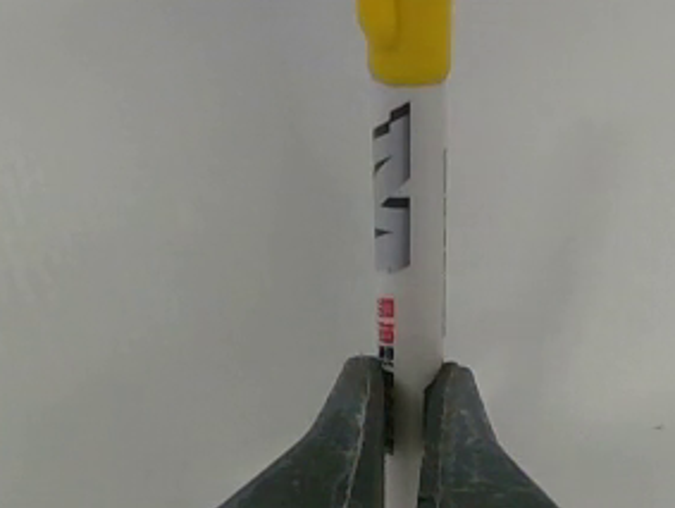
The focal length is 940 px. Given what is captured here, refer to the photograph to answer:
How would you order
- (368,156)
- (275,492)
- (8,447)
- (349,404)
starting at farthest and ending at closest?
(368,156) > (8,447) > (349,404) > (275,492)

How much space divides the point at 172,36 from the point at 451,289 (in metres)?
0.092

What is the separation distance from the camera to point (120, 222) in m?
0.224

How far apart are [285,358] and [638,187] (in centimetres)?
10.6

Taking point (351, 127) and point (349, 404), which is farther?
point (351, 127)

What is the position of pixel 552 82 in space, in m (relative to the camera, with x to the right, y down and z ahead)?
(0.058, -0.046, 0.249)

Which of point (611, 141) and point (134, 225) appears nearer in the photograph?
point (134, 225)

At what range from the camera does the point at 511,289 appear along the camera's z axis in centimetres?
23.8

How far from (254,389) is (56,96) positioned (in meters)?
0.082

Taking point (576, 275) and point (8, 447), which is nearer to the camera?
point (8, 447)

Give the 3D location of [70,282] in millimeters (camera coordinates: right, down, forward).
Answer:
(-59, 7, 220)

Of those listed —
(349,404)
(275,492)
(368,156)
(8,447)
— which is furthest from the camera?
(368,156)

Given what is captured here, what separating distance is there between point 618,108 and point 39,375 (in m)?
0.162

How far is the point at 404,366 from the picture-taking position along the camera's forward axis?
0.133 meters

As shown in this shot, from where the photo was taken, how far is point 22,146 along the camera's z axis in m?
0.223

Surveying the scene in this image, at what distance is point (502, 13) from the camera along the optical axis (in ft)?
0.817

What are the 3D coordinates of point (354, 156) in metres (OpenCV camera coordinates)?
(0.005, -0.024, 0.236)

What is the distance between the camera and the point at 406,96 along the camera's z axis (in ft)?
0.379

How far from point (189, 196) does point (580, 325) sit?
10.4cm

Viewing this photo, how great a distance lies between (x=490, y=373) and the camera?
23.4 cm

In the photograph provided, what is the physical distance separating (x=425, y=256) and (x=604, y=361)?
131 mm

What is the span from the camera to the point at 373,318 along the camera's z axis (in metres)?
0.231

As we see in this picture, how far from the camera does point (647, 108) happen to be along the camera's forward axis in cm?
25.3
